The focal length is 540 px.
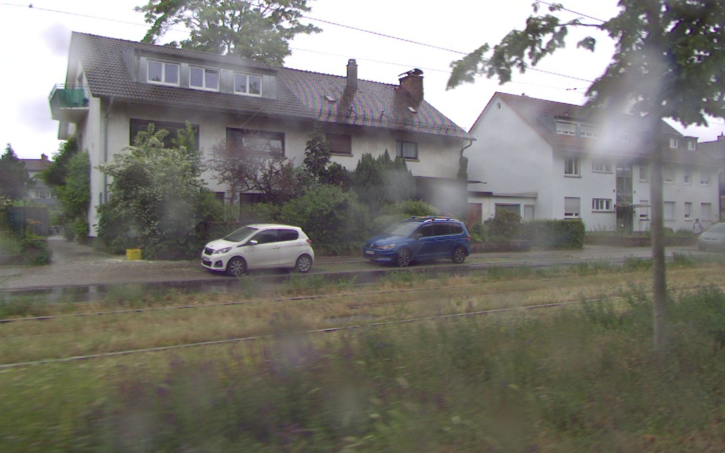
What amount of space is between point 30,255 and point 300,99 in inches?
627

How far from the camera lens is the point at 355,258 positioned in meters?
20.4

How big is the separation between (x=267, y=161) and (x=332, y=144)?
723 cm

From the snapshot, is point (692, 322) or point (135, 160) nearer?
point (692, 322)

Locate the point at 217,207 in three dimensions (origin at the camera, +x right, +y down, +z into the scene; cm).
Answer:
(-530, -65, 1932)

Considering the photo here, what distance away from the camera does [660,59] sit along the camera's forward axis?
513 cm

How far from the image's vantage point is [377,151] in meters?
27.7

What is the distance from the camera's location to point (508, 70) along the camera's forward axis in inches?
224

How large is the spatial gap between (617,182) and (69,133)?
38628 millimetres

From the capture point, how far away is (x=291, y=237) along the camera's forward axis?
1708 centimetres

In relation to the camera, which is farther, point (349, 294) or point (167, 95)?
point (167, 95)

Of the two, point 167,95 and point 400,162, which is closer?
point 167,95

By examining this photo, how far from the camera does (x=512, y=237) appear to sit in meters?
29.4

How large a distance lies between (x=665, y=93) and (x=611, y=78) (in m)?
1.01

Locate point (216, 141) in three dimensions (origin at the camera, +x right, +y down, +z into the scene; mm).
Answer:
(-6885, -3801, 24862)

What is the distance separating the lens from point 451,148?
33.8 m

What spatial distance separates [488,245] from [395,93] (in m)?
12.5

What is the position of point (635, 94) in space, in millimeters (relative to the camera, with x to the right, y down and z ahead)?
(2427, -1148, 5180)

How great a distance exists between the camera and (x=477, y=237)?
2800cm

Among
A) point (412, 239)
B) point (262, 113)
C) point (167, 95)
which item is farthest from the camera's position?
point (262, 113)

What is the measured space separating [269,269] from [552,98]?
36.9 m

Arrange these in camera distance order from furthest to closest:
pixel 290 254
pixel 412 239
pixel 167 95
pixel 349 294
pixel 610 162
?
pixel 610 162 > pixel 167 95 > pixel 412 239 > pixel 290 254 > pixel 349 294

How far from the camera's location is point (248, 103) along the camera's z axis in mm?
25093
